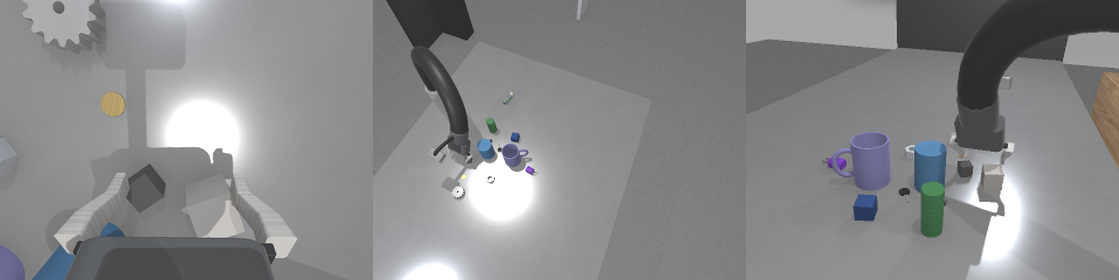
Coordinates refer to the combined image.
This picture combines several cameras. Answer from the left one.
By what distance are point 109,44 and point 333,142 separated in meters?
0.22

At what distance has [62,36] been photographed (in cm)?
13.2

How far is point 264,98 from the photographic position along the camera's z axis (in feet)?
0.54

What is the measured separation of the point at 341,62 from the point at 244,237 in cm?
18.6

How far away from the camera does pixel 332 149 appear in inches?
7.01

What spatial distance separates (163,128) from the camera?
0.550 feet

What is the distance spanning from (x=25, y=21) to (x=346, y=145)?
0.29m

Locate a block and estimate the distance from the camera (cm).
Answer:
[213,208], 14.5 cm

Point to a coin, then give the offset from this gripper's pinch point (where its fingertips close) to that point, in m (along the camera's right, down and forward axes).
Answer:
(113,103), offset (-0.057, -0.061, 0.020)

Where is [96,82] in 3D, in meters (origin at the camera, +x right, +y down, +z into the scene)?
(-0.076, -0.048, 0.158)

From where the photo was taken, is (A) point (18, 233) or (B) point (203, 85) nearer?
(B) point (203, 85)

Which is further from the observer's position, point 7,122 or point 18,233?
point 18,233

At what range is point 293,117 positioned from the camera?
170mm

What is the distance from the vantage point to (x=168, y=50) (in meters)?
0.15

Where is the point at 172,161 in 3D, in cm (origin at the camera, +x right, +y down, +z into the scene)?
(-1.3, 2.0, 17.4)

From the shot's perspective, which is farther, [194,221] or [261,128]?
[261,128]

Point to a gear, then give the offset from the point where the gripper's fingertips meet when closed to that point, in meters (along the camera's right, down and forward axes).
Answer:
(66, 23), offset (-0.078, -0.111, -0.010)

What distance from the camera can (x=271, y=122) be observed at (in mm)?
170

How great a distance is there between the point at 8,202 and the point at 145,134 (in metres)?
0.14

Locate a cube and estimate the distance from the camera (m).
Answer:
[145,188], 0.152 m

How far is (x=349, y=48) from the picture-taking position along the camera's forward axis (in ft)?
0.53
